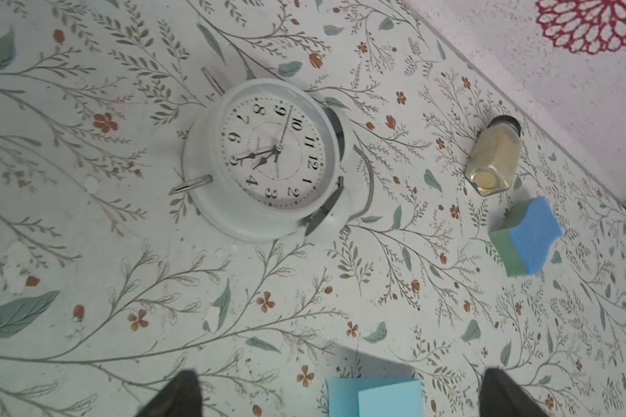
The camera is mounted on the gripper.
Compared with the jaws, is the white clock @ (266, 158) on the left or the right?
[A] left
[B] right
A

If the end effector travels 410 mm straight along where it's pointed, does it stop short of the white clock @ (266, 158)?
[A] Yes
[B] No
B

